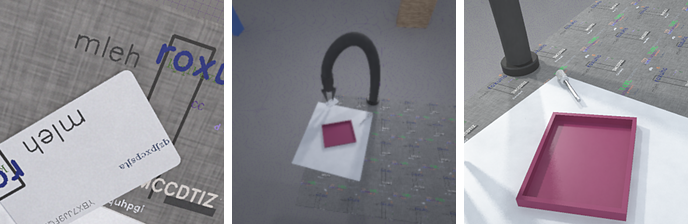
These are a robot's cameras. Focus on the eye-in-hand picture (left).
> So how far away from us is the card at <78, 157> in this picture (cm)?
18.9 centimeters
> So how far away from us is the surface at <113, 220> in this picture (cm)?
20.3 centimeters
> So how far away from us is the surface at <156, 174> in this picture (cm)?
19.7 centimeters
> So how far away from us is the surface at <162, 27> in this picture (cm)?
17.8 centimeters
